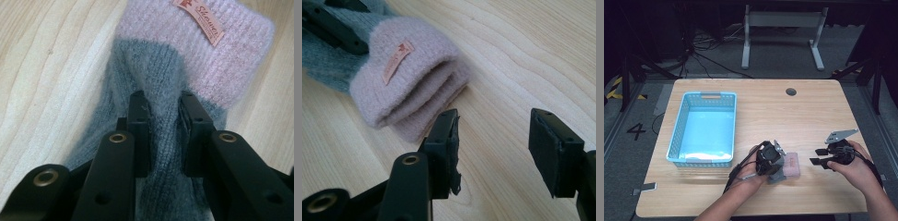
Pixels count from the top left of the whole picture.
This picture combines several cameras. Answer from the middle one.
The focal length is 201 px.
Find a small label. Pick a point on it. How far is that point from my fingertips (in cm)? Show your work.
Where the fingertips would meet: pixel (492, 121), depth: about 11.2 cm
Small label: pixel (397, 61), depth: about 13.6 cm
Forward = object depth - fingertip depth = 13.6 - 11.2 = 2.4 cm
Right of the fingertips: about -6.4 cm
Down from the fingertips: about -4.0 cm
Distance = sqrt(forward^2 + right^2 + down^2) = sqrt(2.4^2 + (-6.4)^2 + (-4.0)^2) = 7.9 cm
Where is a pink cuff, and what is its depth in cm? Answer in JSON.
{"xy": [407, 78], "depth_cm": 13.3}
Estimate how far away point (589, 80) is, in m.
0.173
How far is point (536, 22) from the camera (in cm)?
19.7
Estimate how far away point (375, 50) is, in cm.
14.3
